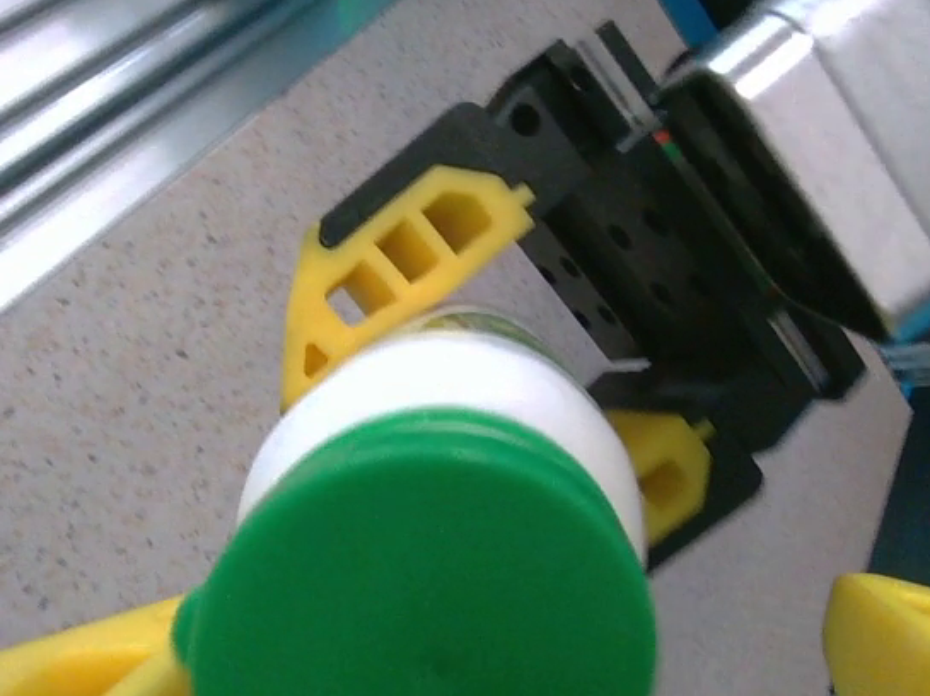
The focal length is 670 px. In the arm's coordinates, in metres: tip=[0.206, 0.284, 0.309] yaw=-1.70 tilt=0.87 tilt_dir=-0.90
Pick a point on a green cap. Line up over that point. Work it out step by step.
Green cap: pixel (427, 611)
Going straight down, the gripper lands at: (168, 494)
Offset right in the picture ~ -0.034 m, ignoring height (the point only appears right of the landing spot because of the viewpoint)
Offset up in the picture ~ 0.010 m, ignoring height (the point only appears below the landing spot because of the viewpoint)
Picture right, in the arm's axes = (cos(yaw), sin(yaw)) = (cos(-1.70), sin(-1.70)) = (-0.129, -0.992)
Picture up, in the arm's axes = (-sin(yaw), cos(yaw)) = (0.992, -0.129)
Move = offset right * picture right + offset up * picture up = -0.034 * (-0.129, -0.992) + 0.010 * (0.992, -0.129) = (0.014, 0.032) m
Target = tip + move = (0.206, 0.284) + (0.014, 0.032) = (0.220, 0.316) m
Distance to move = sqrt(0.014**2 + 0.032**2) = 0.035 m
Already lined up (within 0.02 m)? 0.035 >= 0.02, so no
